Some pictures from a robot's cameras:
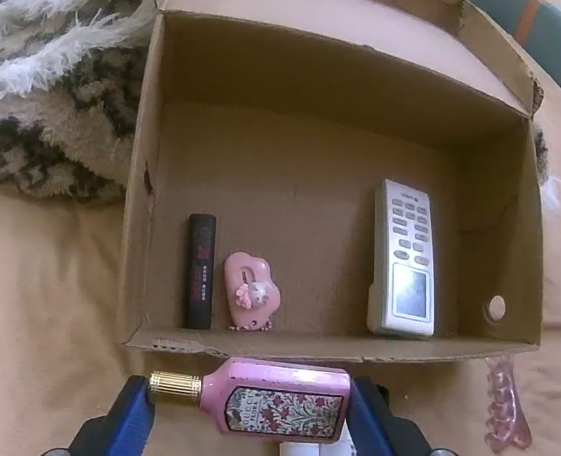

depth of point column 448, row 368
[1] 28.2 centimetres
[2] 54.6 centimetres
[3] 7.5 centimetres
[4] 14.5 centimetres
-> [1]
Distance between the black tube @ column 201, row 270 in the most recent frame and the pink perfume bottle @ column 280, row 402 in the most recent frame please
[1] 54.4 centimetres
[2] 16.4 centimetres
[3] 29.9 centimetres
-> [2]
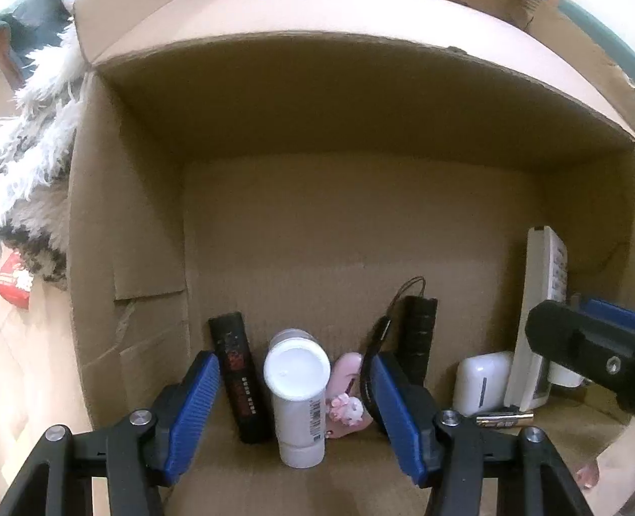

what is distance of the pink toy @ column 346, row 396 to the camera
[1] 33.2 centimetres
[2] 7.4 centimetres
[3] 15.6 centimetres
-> [3]
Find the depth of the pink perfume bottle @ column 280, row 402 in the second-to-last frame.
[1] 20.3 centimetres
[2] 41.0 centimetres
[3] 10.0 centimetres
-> [3]
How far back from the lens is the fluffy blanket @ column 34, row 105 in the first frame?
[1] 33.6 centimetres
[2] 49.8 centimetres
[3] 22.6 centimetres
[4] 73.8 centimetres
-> [3]
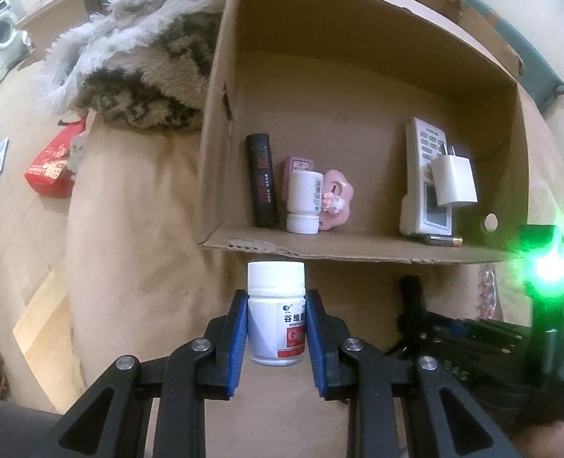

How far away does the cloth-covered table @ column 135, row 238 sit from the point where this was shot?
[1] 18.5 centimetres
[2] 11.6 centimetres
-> [1]
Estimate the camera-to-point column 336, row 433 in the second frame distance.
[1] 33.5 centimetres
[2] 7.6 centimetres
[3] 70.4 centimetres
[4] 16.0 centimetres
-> [4]
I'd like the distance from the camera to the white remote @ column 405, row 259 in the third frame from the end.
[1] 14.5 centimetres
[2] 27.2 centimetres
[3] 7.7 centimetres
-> [2]
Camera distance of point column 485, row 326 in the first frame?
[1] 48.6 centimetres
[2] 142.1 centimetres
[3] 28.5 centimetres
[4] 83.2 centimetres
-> [3]
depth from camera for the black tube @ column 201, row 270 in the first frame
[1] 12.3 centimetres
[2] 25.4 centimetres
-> [2]
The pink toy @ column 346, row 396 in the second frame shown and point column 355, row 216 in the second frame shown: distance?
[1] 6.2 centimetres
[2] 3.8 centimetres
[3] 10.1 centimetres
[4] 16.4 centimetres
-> [3]
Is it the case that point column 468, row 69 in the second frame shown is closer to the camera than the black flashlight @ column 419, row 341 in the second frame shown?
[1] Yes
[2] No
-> [1]
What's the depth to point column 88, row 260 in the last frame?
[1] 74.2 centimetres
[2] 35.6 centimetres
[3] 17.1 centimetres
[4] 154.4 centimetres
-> [3]
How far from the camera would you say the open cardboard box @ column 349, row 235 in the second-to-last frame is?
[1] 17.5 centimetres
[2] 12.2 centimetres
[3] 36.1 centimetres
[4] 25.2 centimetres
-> [1]
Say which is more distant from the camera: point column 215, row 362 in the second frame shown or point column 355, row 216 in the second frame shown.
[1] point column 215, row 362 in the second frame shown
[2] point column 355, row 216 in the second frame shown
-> [2]
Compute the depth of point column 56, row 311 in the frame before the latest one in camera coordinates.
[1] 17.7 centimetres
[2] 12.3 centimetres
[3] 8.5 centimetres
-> [1]
